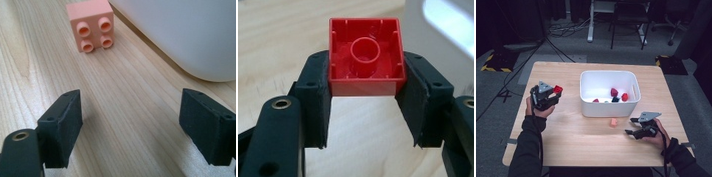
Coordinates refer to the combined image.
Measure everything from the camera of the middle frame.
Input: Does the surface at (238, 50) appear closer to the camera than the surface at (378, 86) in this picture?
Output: No.
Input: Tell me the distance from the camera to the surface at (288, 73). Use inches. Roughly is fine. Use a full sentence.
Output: The distance from the camera to the surface at (288, 73) comes out to 11 inches.
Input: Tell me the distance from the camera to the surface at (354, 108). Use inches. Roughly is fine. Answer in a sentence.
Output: The camera is separated from the surface at (354, 108) by 10 inches.
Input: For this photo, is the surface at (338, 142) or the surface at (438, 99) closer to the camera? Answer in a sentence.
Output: The nearer to the camera, of the surface at (338, 142) and the surface at (438, 99), is the surface at (438, 99).
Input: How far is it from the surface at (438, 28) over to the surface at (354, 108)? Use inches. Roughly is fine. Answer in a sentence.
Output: As the crow flies, the surface at (438, 28) to the surface at (354, 108) is 5 inches.
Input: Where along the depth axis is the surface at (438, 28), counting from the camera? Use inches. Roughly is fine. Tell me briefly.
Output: The surface at (438, 28) sits 7 inches from the camera.
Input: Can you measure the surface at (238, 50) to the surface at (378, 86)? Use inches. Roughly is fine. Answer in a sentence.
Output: The surface at (378, 86) lies at a distance from the surface at (238, 50) of about 10 inches.
